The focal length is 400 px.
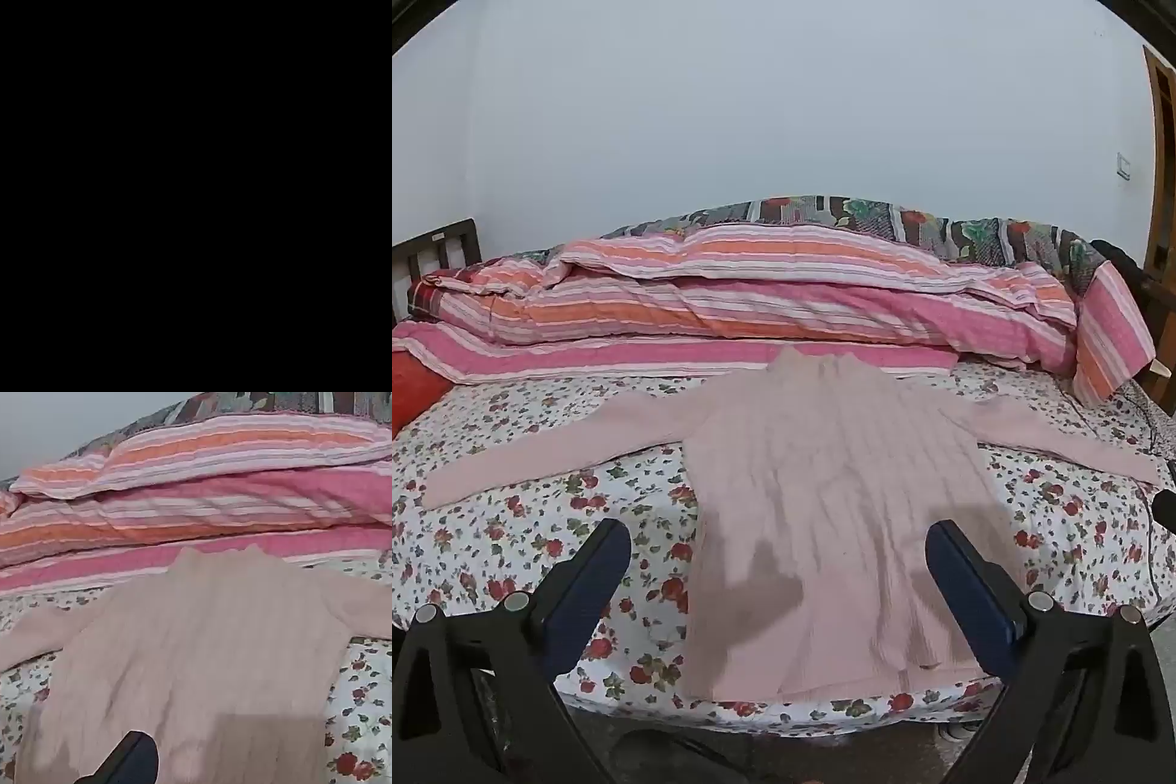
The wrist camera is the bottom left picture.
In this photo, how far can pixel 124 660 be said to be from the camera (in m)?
0.468

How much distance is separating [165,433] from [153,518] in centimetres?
16.7

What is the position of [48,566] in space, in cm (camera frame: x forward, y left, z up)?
(81.3, 32.4, 5.0)

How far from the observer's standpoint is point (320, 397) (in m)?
0.656

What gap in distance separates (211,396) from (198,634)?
0.519 metres

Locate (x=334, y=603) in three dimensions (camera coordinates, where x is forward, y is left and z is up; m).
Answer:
(0.457, -0.166, -0.018)

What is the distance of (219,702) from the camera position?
358 mm

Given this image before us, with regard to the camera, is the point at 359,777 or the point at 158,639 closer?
the point at 359,777

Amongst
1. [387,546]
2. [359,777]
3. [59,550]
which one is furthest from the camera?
[59,550]

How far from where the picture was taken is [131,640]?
0.503 metres

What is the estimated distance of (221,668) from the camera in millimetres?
405

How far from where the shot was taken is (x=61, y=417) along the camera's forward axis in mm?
1025

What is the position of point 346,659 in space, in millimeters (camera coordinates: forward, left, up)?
(370, -149, -71)

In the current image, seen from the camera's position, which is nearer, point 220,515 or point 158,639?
point 158,639

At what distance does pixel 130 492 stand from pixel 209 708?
47.2 cm

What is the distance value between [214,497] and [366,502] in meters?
0.245

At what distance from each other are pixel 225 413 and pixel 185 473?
158 millimetres

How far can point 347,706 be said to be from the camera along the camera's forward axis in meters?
0.310

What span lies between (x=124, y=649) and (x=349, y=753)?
12.12 inches

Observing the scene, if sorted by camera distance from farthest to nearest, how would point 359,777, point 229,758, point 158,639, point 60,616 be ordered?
point 60,616 > point 158,639 > point 229,758 > point 359,777

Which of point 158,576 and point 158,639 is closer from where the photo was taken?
point 158,639

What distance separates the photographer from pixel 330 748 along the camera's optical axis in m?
0.284

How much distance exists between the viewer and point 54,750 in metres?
0.378
